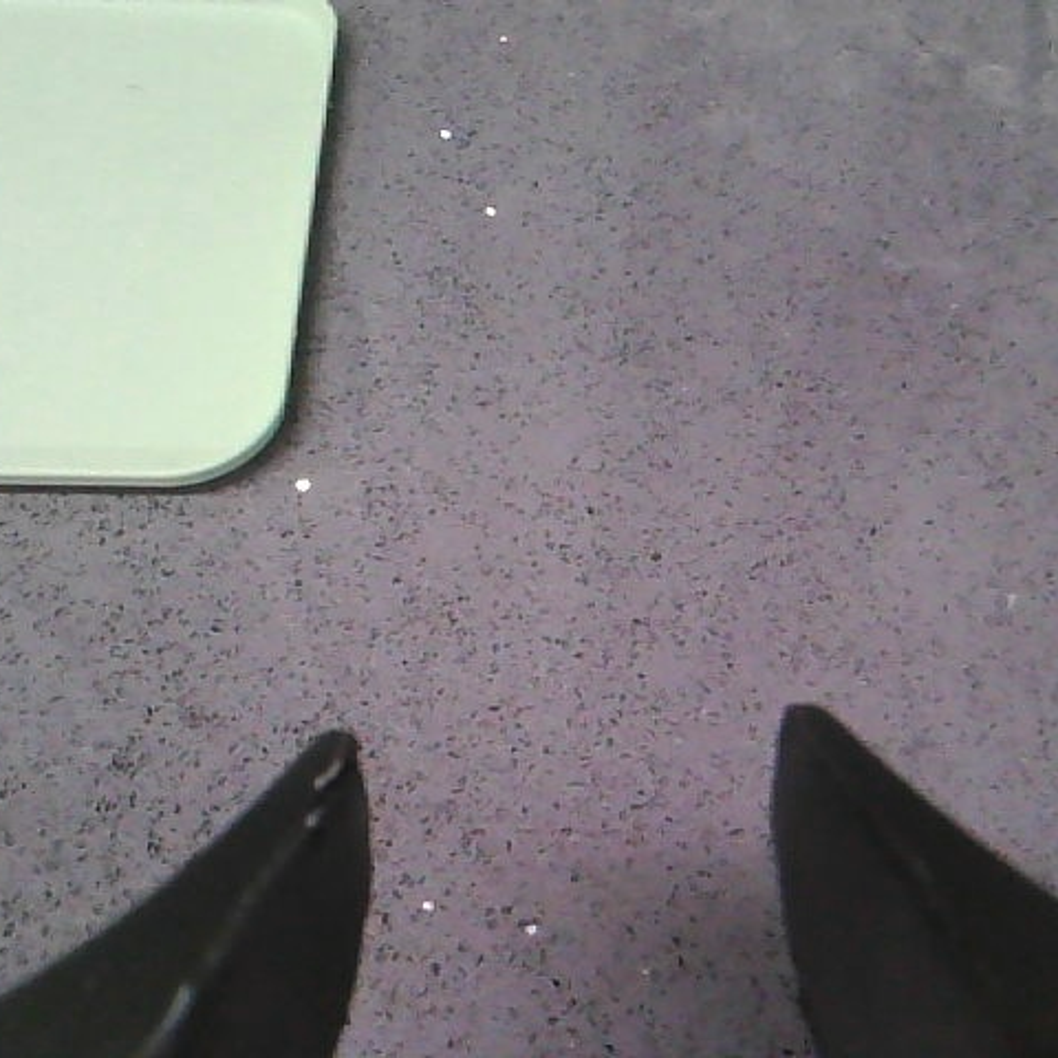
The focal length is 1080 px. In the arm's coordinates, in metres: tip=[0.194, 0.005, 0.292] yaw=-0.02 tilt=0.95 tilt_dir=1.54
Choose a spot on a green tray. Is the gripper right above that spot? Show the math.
Green tray: pixel (89, 170)
Where the gripper would land: (575, 1047)
Error right in the image ~ -0.185 m
Error up in the image ~ 0.307 m
Image right, in the arm's axes = (cos(yaw), sin(yaw)) = (cos(-0.02), sin(-0.02)) = (1.000, -0.020)
Image up, in the arm's axes = (-sin(yaw), cos(yaw)) = (0.020, 1.000)
Move = error right * image right + error up * image up = -0.185 * (1.000, -0.020) + 0.307 * (0.020, 1.000) = (-0.179, 0.311) m
Goal = tip + move = (0.194, 0.005) + (-0.179, 0.311) = (0.015, 0.316) m
Length of the move = sqrt((-0.179)**2 + 0.311**2) = 0.359 m
Lined up (within 0.02 m)? 0.359 >= 0.02, so no
